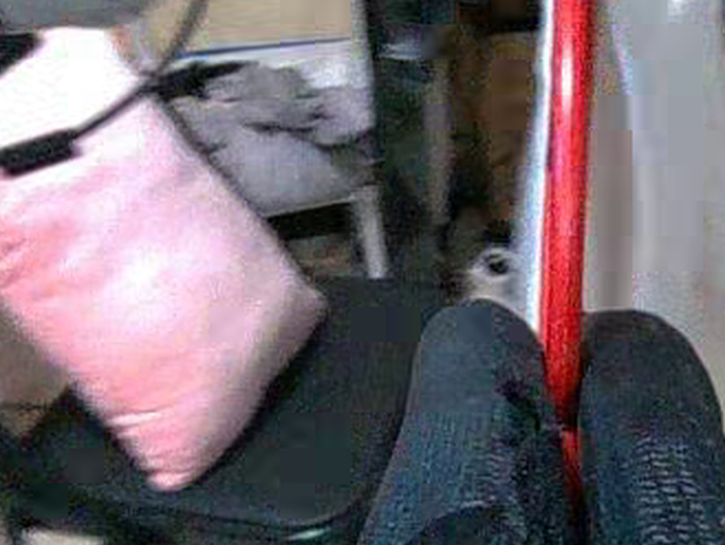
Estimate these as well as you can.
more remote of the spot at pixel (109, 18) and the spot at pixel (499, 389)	The spot at pixel (109, 18).
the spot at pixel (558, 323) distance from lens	0.075 m.
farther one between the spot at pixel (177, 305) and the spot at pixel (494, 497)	The spot at pixel (177, 305).
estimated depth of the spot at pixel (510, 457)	0.066 m.
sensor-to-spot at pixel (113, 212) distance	0.801 m.
